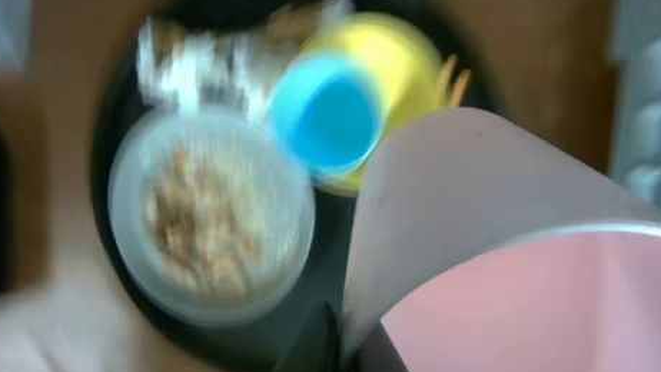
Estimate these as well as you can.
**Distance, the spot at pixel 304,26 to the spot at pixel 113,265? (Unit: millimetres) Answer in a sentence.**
The vector from the spot at pixel 304,26 to the spot at pixel 113,265 has a length of 275 mm.

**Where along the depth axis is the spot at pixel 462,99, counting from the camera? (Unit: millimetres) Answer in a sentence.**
Relative to the camera, the spot at pixel 462,99 sits at a depth of 356 mm.

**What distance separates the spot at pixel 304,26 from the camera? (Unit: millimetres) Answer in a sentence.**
The z-distance from the camera to the spot at pixel 304,26 is 363 mm.

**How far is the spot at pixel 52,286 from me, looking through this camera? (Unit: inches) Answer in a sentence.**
The estimated depth of the spot at pixel 52,286 from the camera is 18.8 in.

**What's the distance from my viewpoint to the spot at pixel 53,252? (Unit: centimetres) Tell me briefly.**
The depth of the spot at pixel 53,252 is 47.4 cm.

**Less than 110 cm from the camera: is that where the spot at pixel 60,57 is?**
Yep

